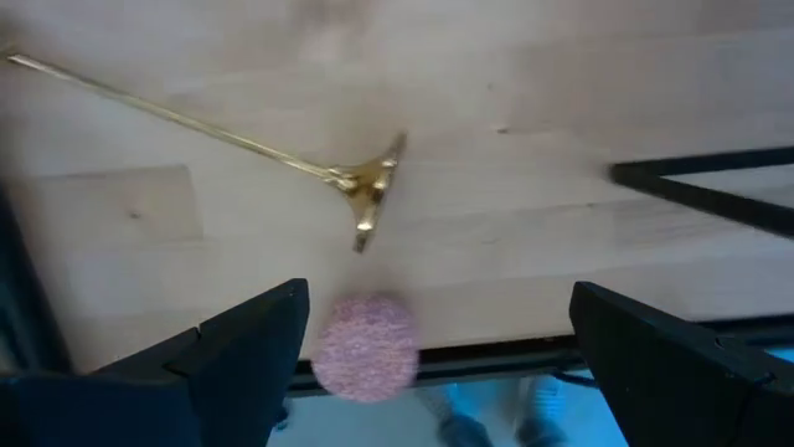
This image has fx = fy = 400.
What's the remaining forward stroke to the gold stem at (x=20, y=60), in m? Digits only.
0.136

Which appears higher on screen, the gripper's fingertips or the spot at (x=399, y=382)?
the gripper's fingertips

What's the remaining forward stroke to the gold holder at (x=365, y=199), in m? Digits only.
0.088

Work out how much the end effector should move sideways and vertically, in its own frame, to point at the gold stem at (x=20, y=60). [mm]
left 216; up 67

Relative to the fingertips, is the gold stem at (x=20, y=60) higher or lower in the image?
higher

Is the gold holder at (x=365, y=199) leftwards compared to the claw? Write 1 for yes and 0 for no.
1

